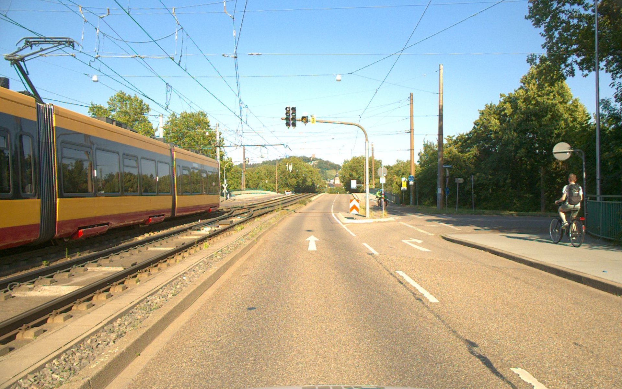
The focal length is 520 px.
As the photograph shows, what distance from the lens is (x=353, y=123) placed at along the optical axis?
30478 millimetres

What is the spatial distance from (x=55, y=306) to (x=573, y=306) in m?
6.79

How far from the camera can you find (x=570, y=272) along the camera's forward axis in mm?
9855

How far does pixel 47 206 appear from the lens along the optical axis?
38.2ft

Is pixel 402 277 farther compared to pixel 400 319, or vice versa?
pixel 402 277

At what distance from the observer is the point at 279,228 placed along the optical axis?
74.6 ft

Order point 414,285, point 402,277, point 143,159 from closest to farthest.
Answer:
point 414,285 < point 402,277 < point 143,159

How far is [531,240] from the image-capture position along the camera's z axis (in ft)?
51.1

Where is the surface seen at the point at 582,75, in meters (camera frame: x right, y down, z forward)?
(12.90, -5.33, 25.28)

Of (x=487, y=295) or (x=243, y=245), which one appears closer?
(x=487, y=295)

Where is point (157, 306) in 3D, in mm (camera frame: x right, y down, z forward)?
(-1908, 1323, 6317)

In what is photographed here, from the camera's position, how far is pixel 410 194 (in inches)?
2222

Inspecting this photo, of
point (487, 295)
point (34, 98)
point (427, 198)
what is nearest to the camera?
point (487, 295)

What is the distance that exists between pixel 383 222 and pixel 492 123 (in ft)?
67.3

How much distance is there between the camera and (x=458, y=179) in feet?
138

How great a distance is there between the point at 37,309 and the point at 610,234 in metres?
14.8

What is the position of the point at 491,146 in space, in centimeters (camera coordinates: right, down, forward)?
(1675, -411, 4987)

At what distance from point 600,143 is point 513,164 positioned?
102 feet

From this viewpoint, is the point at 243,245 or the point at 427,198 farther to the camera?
the point at 427,198

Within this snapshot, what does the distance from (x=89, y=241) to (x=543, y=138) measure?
124 ft

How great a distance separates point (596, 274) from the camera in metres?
9.28

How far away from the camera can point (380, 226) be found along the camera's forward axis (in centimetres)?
2510

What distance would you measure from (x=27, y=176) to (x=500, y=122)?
43.1m
